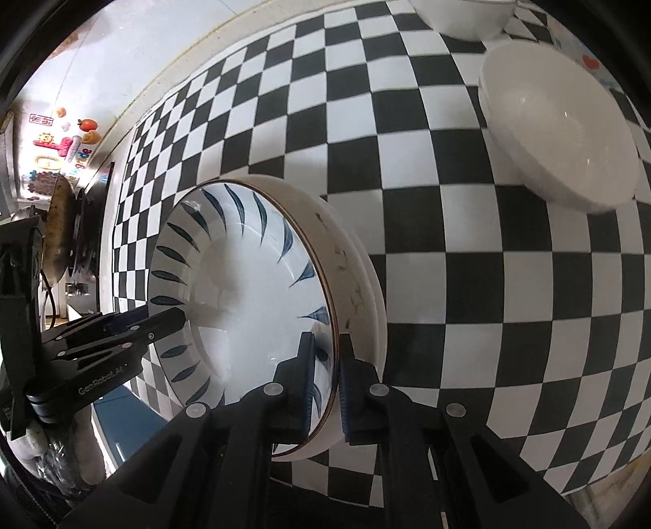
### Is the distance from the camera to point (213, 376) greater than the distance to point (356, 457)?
Yes.

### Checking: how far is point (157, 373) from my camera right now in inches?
10.4 in.

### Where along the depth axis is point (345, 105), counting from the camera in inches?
6.3 in.

